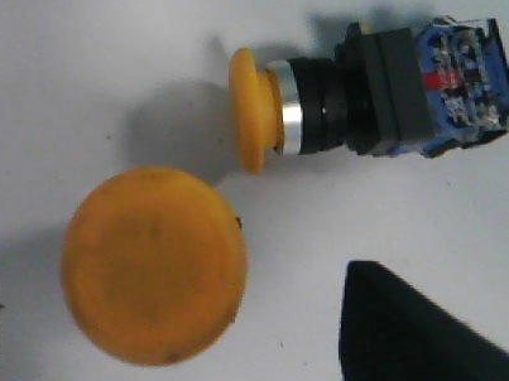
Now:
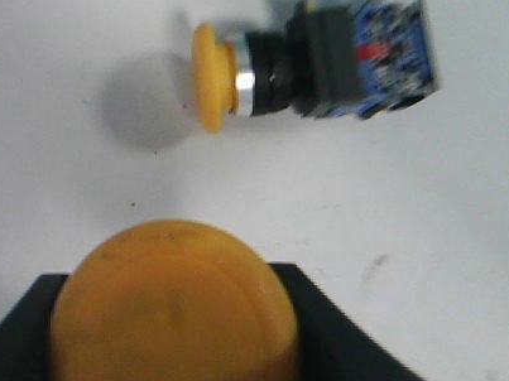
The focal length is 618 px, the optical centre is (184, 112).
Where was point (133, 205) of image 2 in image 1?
hidden
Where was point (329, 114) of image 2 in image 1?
[391, 152]
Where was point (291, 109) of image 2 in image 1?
[346, 146]
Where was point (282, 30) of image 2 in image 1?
[331, 56]
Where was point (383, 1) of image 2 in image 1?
[450, 23]
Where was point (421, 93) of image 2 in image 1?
[502, 129]
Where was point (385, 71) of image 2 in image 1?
[458, 103]
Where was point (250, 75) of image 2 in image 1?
[297, 106]
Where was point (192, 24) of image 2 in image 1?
[229, 50]
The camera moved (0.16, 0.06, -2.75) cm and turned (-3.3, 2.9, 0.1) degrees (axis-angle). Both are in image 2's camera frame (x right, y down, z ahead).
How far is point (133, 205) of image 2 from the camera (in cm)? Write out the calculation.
Same point in image 1: hidden, so can't triangulate
Depth ~ 23.0 cm
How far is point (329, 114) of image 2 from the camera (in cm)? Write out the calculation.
Same point in image 1: (391, 152)
Lens distortion: small
With the camera's turn undone = (391, 152) rotated by (3.3, -2.9, -0.1) degrees = (356, 116)
Parallax in x = 356 - 329 = 27 px
Pixels from centre = 356 - 184 = 172 px
Depth = (focal length * move right - pixels from centre * move ahead) / parallax = (618 * 0.16 - 172 * (-2.75)) / 27 = (98.88 - (-473)) / 27 = 571.88 / 27 = 21.2 cm
